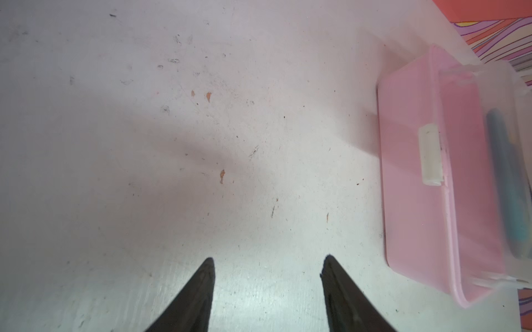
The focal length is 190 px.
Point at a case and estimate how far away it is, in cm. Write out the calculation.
Pixel: (417, 187)
Opposite edges: (454, 59), (454, 299)
Apparent size = 299 - 59 = 240 px
Real size: about 26.5 cm
Depth = focal length * real size / apparent size = 190 * 26.5 / 240 = 21.0 cm
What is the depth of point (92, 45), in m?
0.125
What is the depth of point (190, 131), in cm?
14.8
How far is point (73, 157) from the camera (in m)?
0.114
